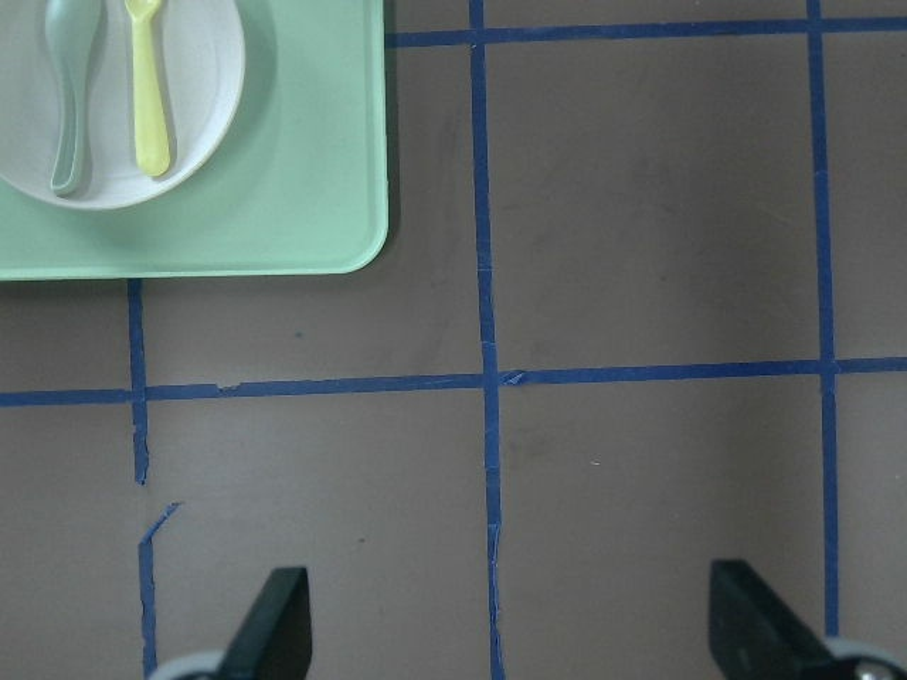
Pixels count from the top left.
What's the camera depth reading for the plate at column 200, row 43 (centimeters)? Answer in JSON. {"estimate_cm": 44.9}
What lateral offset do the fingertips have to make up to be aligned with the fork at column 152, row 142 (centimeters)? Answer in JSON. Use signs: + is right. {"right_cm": -21.9}
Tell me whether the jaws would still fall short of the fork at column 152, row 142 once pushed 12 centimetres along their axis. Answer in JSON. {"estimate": true}
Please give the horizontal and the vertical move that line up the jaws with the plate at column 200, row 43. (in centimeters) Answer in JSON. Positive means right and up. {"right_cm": -19.0, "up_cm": 23.1}
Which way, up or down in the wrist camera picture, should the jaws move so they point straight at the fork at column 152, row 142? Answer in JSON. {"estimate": "up"}
